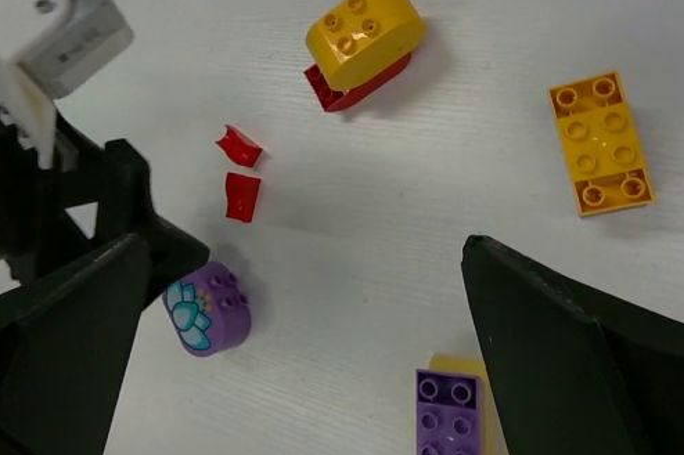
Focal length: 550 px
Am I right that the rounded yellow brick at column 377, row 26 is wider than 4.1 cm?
yes
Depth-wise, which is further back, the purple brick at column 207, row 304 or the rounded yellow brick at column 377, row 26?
the purple brick
